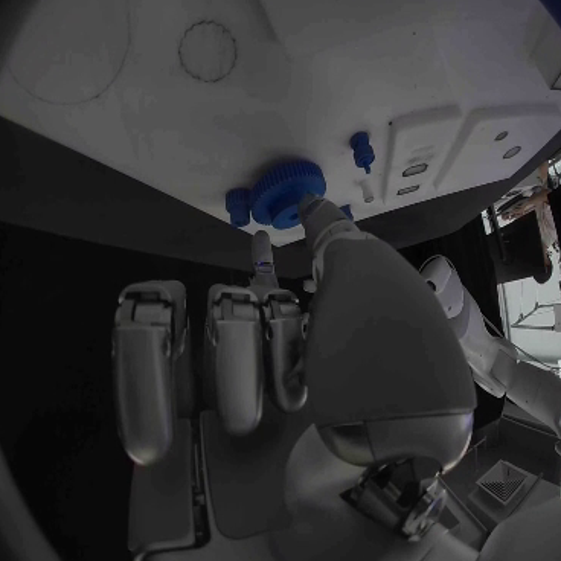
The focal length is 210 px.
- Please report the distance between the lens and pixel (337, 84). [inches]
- 3.1 inches
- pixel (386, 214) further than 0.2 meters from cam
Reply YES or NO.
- YES
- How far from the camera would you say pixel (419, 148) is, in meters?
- 0.114 meters
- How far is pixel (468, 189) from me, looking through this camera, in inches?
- 8.1 inches
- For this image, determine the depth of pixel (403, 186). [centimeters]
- 16.9 centimeters
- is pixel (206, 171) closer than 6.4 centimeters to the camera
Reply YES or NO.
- NO
